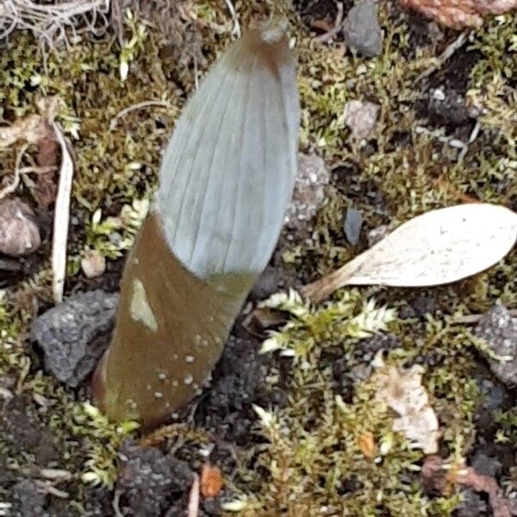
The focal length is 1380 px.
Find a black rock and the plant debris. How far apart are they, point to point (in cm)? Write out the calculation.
Black rock: pixel (76, 334), depth ≈ 19.0 cm
Plant debris: pixel (409, 406), depth ≈ 19.4 cm
Gap across the image ≈ 4.7 cm
Depth gap = 19.4 - 19.0 = 0.4 cm
Total distance = √(gap across the image² + depth gap²) = √(4.7² + 0.4²) = 4.7 cm
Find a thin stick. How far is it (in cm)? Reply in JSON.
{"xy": [61, 217], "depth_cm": 20.0}
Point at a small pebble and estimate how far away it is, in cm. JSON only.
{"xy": [306, 196], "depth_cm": 19.9}
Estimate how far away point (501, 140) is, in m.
0.21
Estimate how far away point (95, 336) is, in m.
0.19
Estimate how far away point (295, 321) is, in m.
0.20
